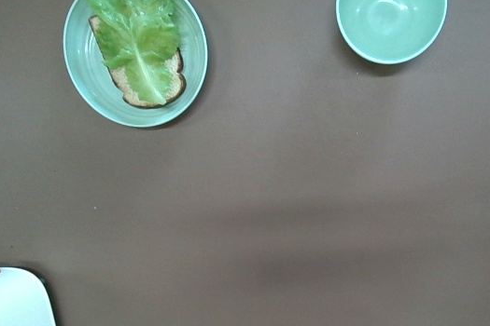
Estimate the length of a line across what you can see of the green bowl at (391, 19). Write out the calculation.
Physical size ≈ 13.2 cm
Opposite edges: (338, 24), (442, 24)
Size in the image = 442 − 338 = 104 px
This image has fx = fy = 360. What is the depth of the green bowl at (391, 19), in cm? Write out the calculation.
Depth = focal length × physical size / size in the image = 360 × 13.2 / 104 = 45.7 cm
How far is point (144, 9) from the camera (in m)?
0.476
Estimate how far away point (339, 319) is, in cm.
58.1
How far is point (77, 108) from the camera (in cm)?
53.3
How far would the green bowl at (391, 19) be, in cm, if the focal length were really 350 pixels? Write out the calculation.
Depth = focal length × physical size / size in the image = 350 × 13.2 / 104 = 44.4 cm
